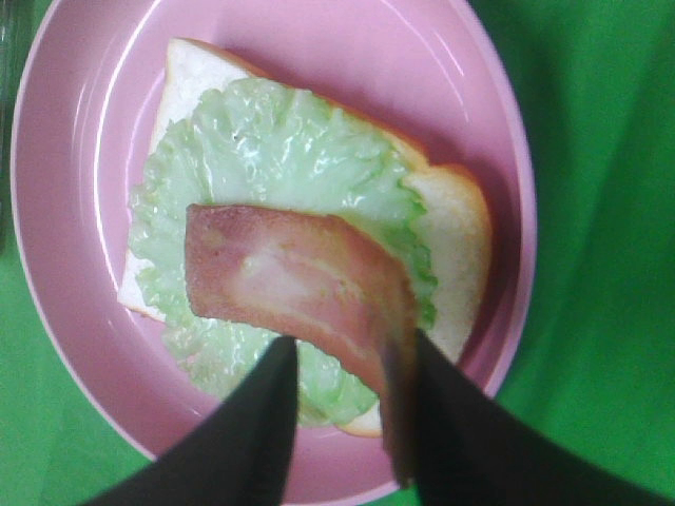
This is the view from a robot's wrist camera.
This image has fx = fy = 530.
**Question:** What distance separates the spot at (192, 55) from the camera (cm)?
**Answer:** Depth: 18.2 cm.

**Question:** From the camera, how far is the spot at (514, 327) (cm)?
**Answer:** Depth: 13.5 cm.

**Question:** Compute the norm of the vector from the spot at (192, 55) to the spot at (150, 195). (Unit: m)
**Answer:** My estimate is 0.052 m.

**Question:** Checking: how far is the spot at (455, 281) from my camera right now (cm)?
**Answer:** I'd say 14.6 cm.

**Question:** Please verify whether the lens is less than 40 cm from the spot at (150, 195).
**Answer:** yes

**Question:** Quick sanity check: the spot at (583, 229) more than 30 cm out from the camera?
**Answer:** no

